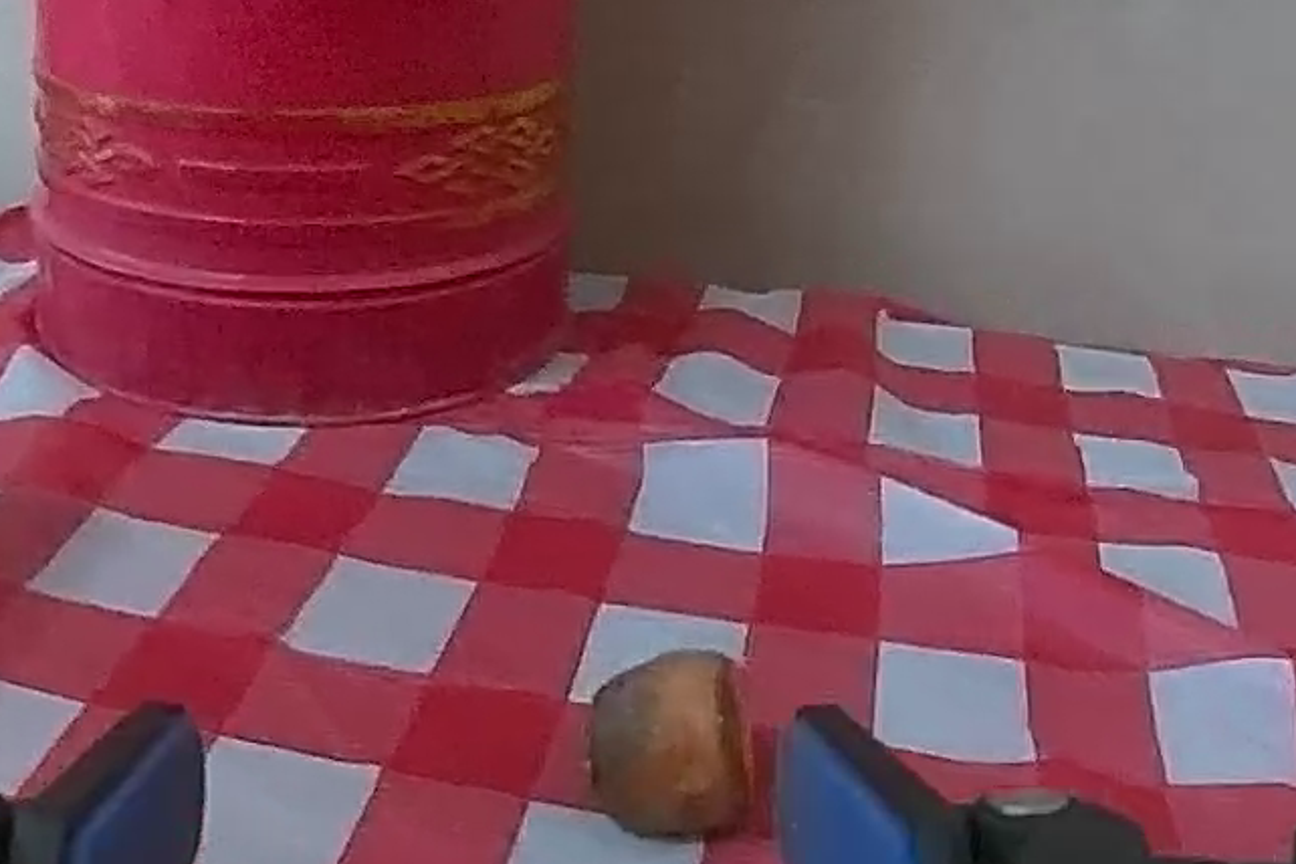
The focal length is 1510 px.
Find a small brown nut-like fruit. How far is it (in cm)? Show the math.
Pixel: (671, 762)
Edges: (661, 654), (675, 837)
Span in pixels = √((675 − 661)² + (837 − 654)²) = 184 px
Actual span ≈ 2.9 cm
Distance = focal length × actual span ÷ span in pixels = 1510 × 2.9 ÷ 184 = 23.8 cm
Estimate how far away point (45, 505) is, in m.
0.322
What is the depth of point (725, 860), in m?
0.231
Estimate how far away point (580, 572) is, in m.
0.309
